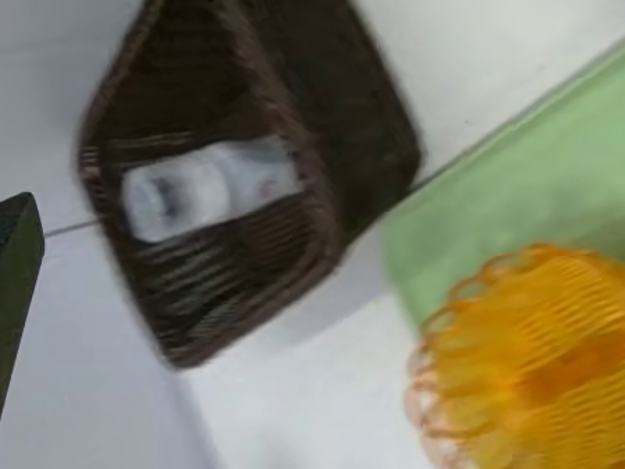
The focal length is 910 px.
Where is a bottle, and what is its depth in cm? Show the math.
Position in the image: (212, 185)
Edge pixels: (197, 150), (220, 222)
Size in the image = √((220 - 197)² + (222 - 150)²) = 76 px
Real size ≈ 3.9 cm
Depth = focal length × real size / size in the image = 910 × 3.9 / 76 = 46.7 cm
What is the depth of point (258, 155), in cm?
49.4
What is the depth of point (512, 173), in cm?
46.9
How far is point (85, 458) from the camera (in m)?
0.876
